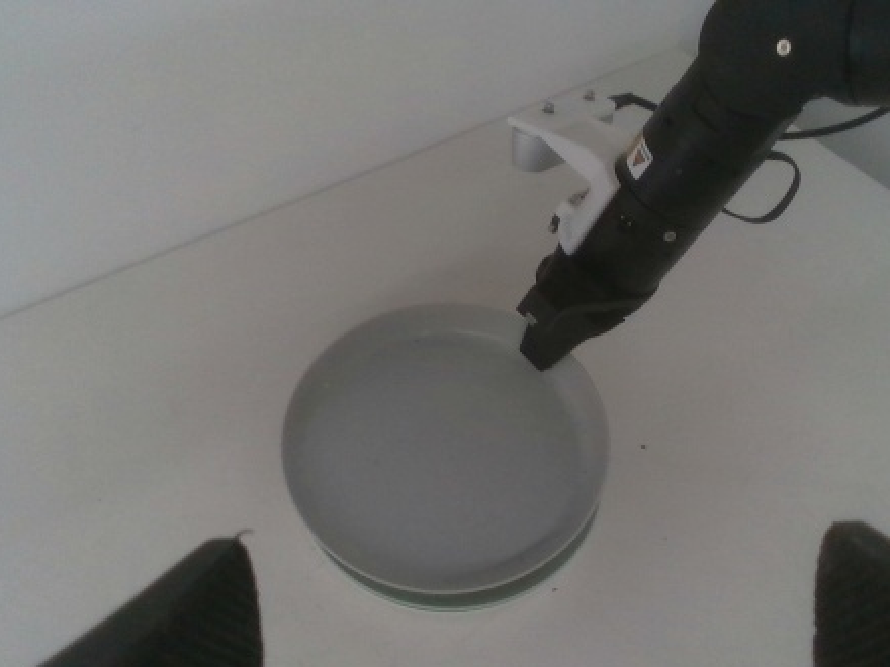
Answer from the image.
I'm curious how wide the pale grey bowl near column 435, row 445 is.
That'd be about 19.7 cm.
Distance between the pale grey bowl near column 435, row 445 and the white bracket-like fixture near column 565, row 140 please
approx 21.1 cm
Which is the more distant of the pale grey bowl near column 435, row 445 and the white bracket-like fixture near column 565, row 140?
The pale grey bowl lies farther out.
